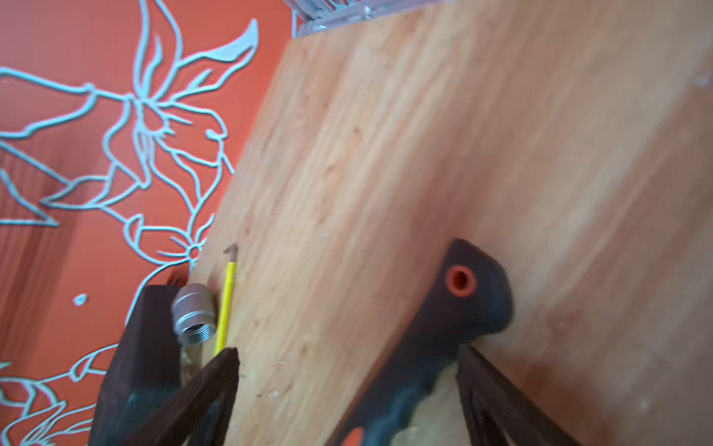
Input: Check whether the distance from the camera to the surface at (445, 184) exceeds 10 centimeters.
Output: Yes
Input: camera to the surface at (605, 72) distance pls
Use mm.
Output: Roughly 106 millimeters from the viewpoint.
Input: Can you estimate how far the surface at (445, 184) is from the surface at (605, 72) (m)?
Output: roughly 0.076 meters
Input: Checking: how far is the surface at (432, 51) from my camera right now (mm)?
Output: Its depth is about 178 millimeters.
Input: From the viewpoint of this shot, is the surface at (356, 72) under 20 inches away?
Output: Yes
